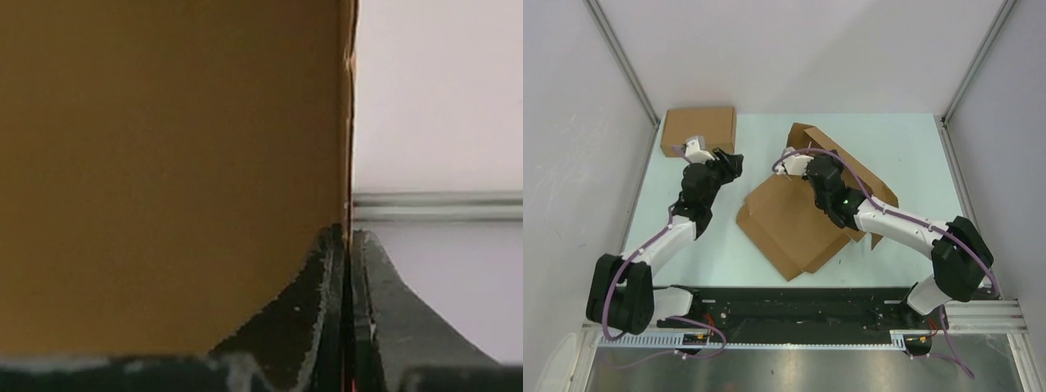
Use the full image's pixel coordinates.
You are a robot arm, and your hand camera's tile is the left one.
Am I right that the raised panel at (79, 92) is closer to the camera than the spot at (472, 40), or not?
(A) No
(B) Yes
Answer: (B) Yes
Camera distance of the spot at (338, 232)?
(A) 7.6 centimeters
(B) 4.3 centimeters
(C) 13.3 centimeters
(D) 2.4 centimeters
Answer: (C) 13.3 centimeters
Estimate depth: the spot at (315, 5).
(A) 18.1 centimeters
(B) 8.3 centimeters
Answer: (A) 18.1 centimeters
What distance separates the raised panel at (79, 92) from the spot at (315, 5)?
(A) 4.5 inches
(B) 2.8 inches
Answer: (B) 2.8 inches
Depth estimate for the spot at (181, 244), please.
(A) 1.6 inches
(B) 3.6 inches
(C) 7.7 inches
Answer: (C) 7.7 inches
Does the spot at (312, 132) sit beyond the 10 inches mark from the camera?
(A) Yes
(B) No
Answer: (B) No
